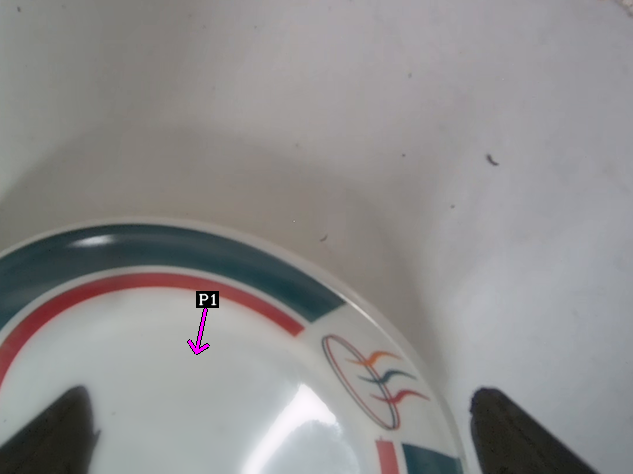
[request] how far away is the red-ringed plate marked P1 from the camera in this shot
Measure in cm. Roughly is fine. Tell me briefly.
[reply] The distance from the camera to the red-ringed plate marked P1 is 13cm.
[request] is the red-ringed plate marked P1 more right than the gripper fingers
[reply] no
